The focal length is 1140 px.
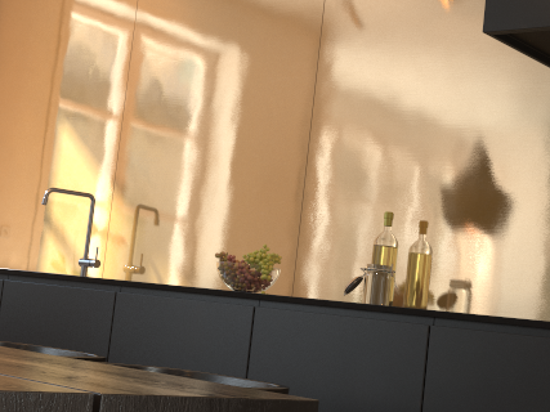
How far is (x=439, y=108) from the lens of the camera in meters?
4.02

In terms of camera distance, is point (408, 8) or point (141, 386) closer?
point (141, 386)

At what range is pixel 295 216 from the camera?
436 cm

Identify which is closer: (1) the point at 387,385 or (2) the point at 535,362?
(2) the point at 535,362

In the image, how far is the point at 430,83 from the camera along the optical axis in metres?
4.06

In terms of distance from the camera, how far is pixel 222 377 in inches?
107

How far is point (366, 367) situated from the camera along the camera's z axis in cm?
321

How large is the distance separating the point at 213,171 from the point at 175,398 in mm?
2901

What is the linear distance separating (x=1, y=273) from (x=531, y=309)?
78.1 inches

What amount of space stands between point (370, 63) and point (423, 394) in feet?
5.09

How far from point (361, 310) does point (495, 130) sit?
0.95 m

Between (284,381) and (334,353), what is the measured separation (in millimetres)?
201

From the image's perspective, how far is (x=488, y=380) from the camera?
117 inches

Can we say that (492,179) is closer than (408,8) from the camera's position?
Yes

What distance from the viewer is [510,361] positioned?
116 inches

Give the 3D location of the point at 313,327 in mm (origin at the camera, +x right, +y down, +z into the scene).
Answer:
(113, 357, 3350)

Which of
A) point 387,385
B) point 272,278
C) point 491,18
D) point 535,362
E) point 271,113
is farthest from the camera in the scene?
point 271,113

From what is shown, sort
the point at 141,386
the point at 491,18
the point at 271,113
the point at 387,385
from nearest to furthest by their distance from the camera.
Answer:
the point at 141,386
the point at 387,385
the point at 491,18
the point at 271,113

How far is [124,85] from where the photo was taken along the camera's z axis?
5099mm

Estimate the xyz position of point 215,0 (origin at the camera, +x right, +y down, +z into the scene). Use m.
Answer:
(-0.25, -0.87, 4.81)

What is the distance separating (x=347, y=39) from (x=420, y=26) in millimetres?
326

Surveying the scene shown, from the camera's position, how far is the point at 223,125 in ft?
15.3

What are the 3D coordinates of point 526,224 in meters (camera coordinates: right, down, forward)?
(0.82, 0.06, 3.74)
